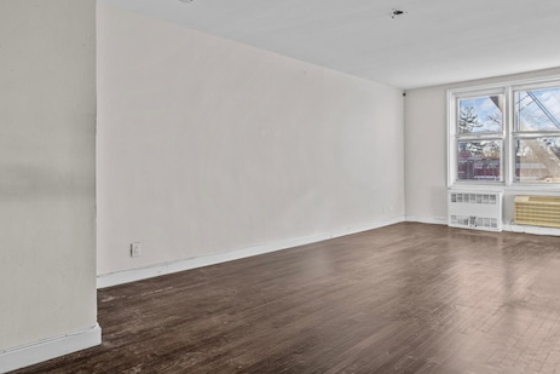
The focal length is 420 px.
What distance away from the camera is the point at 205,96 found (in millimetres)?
4678

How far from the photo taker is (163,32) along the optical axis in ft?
14.1

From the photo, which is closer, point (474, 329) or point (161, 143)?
point (474, 329)

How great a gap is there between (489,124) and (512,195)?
129 centimetres

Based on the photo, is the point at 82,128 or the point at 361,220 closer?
the point at 82,128

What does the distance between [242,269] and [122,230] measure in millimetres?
1297

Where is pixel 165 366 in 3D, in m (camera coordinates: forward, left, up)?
(2.40, 0.64, -1.00)

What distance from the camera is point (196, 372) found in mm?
2329

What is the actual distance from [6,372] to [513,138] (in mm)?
7227

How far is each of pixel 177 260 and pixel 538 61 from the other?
554 centimetres

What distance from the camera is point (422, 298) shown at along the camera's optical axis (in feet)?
11.5

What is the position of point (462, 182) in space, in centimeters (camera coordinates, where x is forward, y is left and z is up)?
(755, -335, 9)

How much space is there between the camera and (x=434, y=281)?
4.00 meters

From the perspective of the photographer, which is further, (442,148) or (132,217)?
(442,148)

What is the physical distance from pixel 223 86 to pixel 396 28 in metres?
2.03

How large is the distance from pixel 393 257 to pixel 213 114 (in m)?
2.74

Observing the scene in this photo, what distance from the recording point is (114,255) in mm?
3995

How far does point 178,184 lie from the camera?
4465 millimetres

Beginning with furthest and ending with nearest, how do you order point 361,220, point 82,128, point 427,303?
point 361,220 → point 427,303 → point 82,128

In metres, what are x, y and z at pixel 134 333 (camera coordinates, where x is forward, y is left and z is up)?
(2.86, 0.97, -0.98)

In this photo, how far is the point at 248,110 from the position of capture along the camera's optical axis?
517 cm

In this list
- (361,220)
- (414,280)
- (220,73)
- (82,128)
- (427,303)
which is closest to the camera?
(82,128)

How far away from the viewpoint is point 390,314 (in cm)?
315
